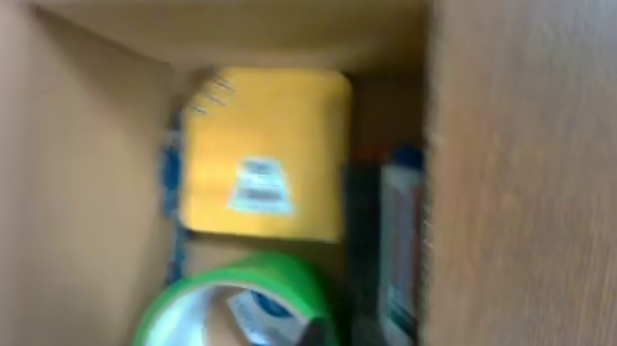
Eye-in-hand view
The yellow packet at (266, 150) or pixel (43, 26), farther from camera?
The yellow packet at (266, 150)
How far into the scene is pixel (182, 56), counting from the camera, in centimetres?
20.6 cm
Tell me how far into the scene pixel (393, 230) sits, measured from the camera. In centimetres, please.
17.0 cm
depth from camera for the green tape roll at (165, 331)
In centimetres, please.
19.9 cm
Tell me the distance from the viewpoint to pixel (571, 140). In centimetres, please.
19.7 cm
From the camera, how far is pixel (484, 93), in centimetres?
20.7 cm
